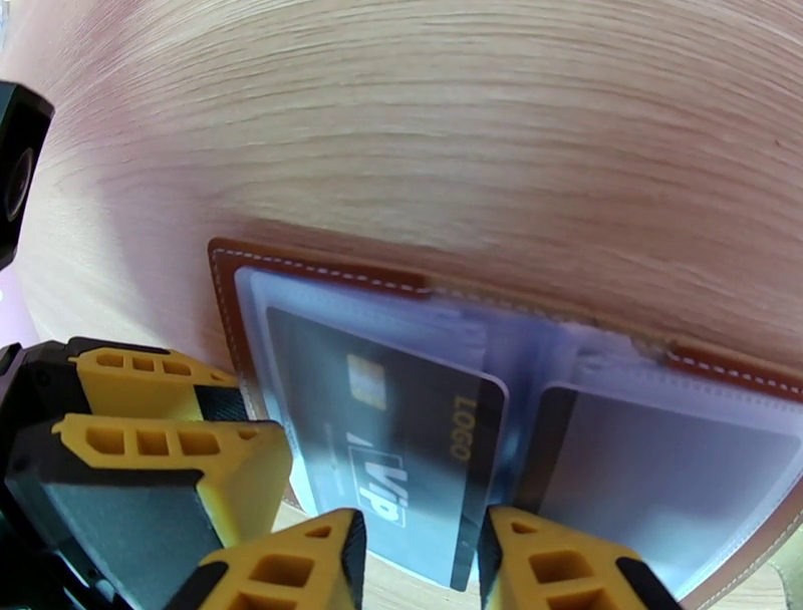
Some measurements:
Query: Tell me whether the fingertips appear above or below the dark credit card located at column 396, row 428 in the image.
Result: The fingertips appear below the dark credit card located at column 396, row 428 in the image.
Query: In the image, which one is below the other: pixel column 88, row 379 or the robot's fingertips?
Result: The robot's fingertips appear below pixel column 88, row 379 in the image.
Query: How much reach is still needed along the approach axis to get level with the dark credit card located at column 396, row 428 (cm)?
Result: About 1.0 centimetres, forward only.
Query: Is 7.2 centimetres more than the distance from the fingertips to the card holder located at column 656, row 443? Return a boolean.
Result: true
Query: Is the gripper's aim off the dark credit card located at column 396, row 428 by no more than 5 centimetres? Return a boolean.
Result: true
